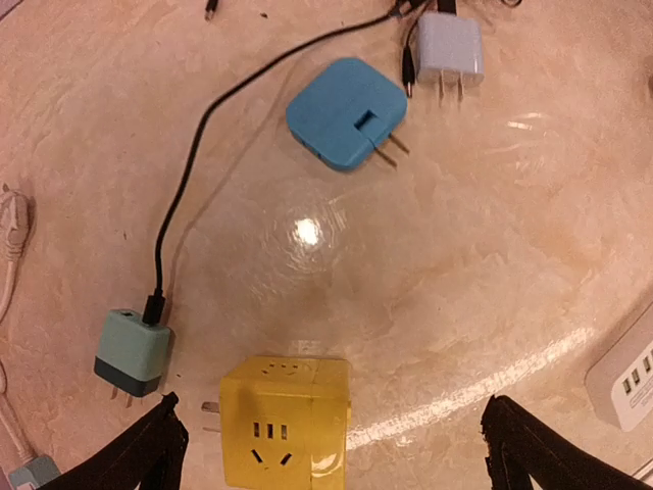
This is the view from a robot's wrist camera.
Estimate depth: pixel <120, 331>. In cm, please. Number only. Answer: 18.7
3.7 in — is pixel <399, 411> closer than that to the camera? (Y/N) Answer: N
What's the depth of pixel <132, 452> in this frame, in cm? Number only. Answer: 6.7
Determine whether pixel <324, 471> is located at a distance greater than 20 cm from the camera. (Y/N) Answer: N
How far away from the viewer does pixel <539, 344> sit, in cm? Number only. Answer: 19.8
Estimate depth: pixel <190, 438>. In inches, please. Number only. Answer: 8.1
